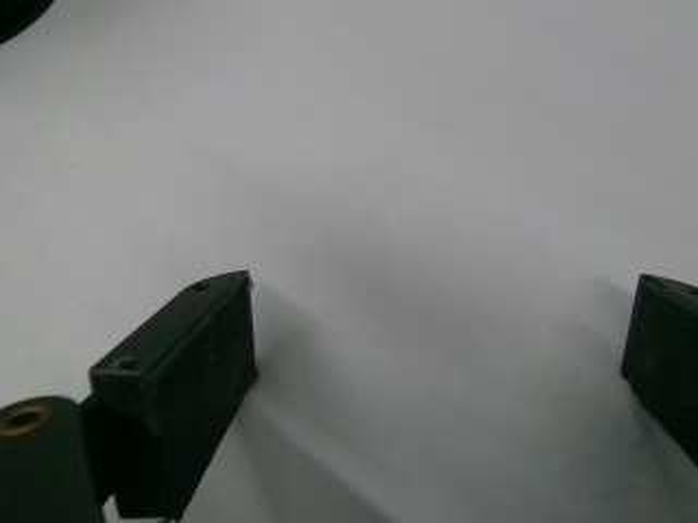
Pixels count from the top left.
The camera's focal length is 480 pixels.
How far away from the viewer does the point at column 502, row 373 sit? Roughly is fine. 10 cm.
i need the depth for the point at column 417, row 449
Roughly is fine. 9 cm.
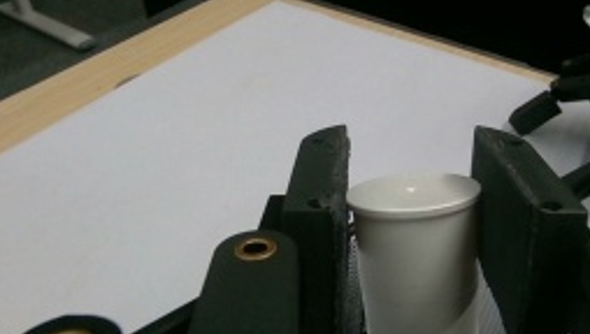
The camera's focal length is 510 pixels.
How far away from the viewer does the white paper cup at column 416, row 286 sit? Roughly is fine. 9 cm.
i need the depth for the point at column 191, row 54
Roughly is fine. 51 cm.
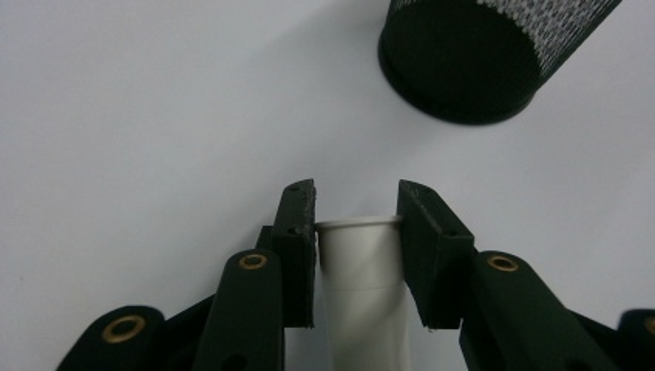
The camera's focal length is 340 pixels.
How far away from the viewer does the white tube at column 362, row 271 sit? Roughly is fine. 9 cm.
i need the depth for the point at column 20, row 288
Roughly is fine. 12 cm.
